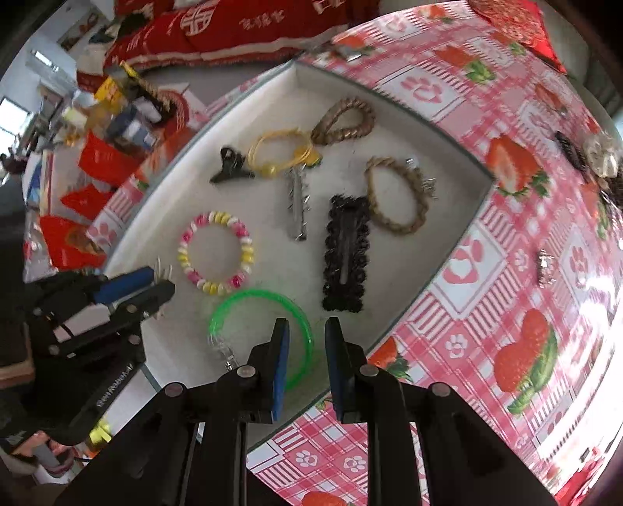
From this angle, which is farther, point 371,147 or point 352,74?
point 352,74

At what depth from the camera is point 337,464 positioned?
147 millimetres

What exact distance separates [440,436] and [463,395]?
131mm

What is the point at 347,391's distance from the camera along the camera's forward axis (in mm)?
75

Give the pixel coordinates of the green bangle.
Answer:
(259, 296)

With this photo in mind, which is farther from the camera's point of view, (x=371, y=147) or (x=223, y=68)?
(x=223, y=68)

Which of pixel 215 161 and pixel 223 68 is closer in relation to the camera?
pixel 215 161

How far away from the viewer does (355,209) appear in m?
0.16

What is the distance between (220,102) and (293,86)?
0.263 ft

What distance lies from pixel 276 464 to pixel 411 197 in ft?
0.81

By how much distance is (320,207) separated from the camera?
0.564 feet

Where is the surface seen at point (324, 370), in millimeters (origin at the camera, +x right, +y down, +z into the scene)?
(14, 73, 155)

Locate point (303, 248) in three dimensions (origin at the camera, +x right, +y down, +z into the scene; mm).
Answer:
(-2, -12, 170)

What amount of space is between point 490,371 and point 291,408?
0.16 metres

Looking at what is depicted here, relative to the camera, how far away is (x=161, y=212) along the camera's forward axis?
19.7 centimetres

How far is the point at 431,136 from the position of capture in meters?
0.14

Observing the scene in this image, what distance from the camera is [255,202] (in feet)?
0.60

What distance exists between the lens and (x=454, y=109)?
0.17 meters
